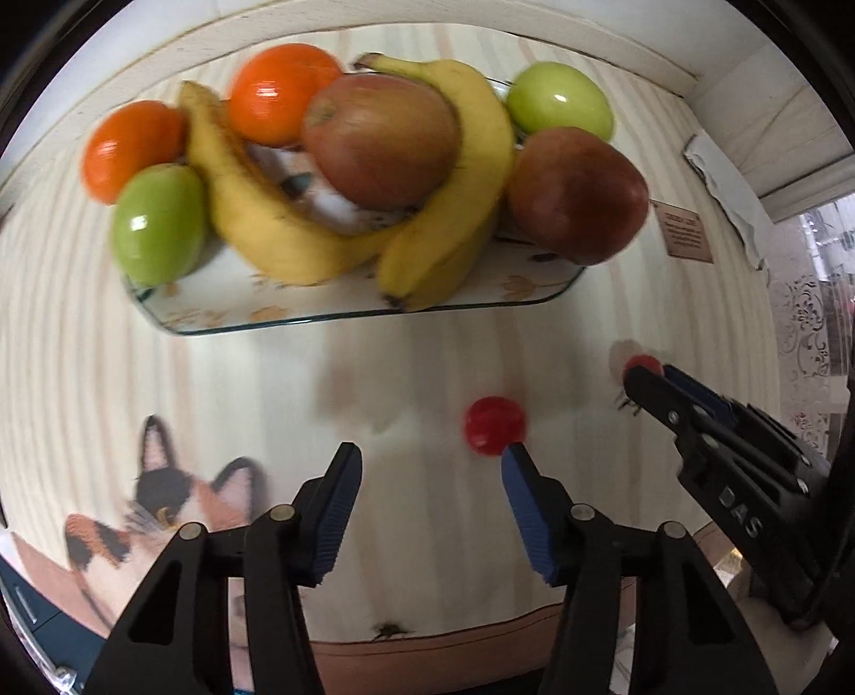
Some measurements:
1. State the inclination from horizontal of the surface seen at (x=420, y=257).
~11 degrees.
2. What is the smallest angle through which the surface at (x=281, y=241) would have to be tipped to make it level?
~32 degrees.
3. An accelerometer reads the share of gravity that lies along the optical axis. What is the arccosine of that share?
~9 degrees.
